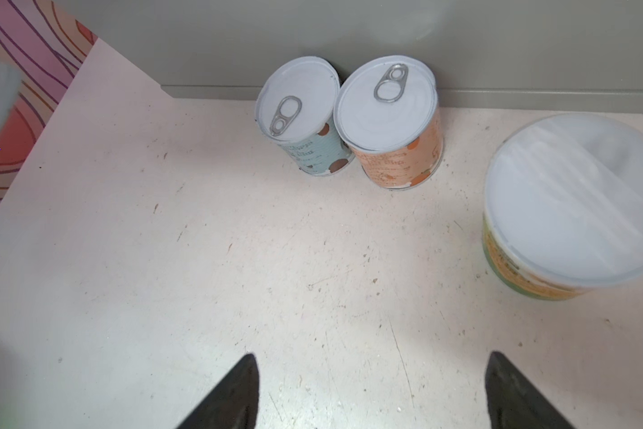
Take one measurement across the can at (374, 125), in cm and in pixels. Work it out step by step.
True size ≈ 7.1 cm
Opposite edges: (338, 130), (440, 116)
Size in the image = √((440 − 338)² + (130 − 116)²) = 103 px
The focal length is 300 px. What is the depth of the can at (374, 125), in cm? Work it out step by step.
Distance = focal length × true size / size in the image = 300 × 7.1 / 103 = 20.7 cm
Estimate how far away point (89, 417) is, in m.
0.28
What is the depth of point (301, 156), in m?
0.25
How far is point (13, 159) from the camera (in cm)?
50.7
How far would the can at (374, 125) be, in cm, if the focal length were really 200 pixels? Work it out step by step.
Distance = focal length × true size / size in the image = 200 × 7.1 / 103 = 13.8 cm
